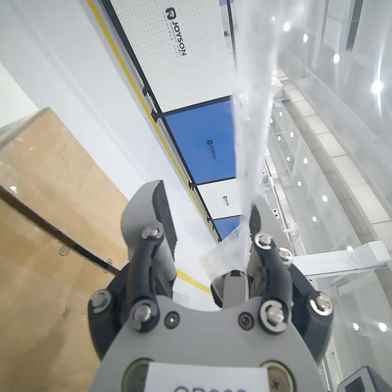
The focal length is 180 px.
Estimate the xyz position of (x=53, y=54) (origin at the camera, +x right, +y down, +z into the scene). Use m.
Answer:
(-0.873, -0.856, 1.050)

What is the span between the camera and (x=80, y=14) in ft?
4.24

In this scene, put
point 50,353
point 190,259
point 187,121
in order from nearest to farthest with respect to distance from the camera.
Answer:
1. point 50,353
2. point 187,121
3. point 190,259

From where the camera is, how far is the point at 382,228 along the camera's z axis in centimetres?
389.0

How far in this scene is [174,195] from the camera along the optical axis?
261.9cm

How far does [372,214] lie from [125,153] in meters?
5.82

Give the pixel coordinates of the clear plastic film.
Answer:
(254,111)

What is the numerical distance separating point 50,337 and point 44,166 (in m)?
0.15

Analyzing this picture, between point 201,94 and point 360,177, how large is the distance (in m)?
5.25

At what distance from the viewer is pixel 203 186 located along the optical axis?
3.46 meters

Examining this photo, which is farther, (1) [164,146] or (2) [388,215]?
(2) [388,215]

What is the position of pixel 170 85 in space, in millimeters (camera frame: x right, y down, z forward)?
(-302, -1303, 2077)

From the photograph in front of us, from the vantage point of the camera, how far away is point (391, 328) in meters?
3.37

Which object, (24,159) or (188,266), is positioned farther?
(188,266)

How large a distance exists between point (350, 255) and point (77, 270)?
6170 millimetres

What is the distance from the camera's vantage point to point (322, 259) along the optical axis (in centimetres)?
467.5

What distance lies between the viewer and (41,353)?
0.458 ft

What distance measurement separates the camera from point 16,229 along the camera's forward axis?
0.427 feet
